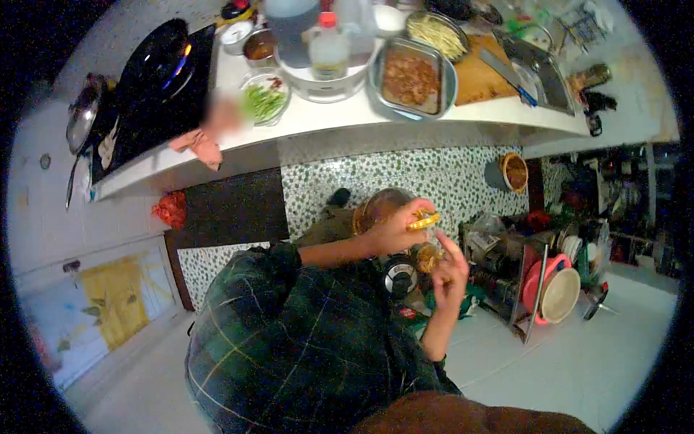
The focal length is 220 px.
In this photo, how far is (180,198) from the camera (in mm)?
1123

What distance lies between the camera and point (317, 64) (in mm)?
394

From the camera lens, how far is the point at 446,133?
135.6 cm

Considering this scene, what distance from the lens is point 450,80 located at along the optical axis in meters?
0.496

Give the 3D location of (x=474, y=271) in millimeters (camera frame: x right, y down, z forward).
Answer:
(743, 356, 1134)

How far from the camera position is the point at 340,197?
1352 millimetres

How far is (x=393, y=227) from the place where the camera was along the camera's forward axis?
13.32 inches

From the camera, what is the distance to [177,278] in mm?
1247

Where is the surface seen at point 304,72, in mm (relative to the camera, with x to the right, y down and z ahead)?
(-107, -337, 461)

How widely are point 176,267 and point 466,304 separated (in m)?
1.943

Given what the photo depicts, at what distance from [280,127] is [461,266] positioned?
0.578m

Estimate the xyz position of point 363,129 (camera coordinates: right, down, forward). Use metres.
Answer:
(0.089, -0.495, 1.296)

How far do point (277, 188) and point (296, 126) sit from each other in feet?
2.617

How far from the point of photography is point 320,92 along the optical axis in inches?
21.20

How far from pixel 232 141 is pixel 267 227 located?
91.0 cm

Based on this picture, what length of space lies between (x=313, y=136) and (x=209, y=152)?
81.2cm

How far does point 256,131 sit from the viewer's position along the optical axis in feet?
1.941

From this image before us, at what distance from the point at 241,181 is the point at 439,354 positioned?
4.484 ft
